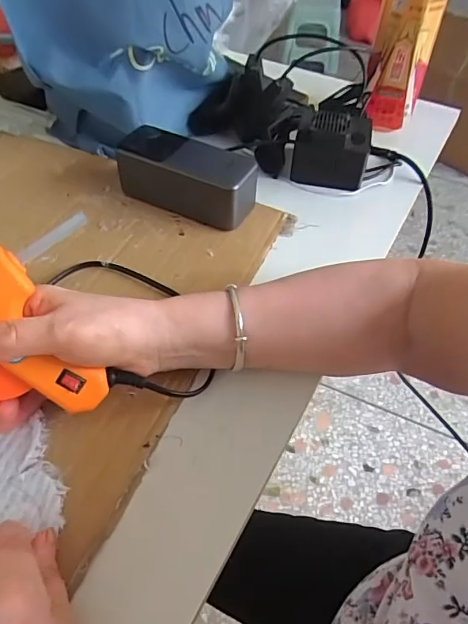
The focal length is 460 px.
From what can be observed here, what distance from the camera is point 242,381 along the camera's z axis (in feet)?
1.11

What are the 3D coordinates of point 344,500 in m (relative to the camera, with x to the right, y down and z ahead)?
(0.267, 0.458, 1.067)

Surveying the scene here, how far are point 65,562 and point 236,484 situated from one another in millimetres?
114

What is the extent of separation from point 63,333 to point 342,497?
986mm

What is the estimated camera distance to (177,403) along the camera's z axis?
1.076 feet

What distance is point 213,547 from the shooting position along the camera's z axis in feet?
0.90

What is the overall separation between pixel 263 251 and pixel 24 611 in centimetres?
34.1

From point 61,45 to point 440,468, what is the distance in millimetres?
1143

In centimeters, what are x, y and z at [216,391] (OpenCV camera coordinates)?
(-1.3, 5.9, 33.4)

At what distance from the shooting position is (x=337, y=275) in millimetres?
338

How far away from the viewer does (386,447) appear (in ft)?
3.81

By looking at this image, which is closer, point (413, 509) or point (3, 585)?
point (3, 585)

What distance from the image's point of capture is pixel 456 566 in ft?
0.71

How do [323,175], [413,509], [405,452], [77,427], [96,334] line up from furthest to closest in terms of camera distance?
[405,452] → [413,509] → [323,175] → [77,427] → [96,334]

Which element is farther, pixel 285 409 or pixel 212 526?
pixel 285 409

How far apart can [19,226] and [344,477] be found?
3.102ft

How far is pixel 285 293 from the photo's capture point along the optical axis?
328mm

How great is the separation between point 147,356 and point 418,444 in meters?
1.06

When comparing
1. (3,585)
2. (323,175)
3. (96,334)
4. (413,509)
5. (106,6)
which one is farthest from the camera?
(413,509)

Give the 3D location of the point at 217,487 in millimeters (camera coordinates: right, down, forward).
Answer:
(-11, 120, 301)

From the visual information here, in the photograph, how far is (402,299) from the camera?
0.32 metres

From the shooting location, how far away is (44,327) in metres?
0.27

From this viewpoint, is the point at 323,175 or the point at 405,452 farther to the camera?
the point at 405,452
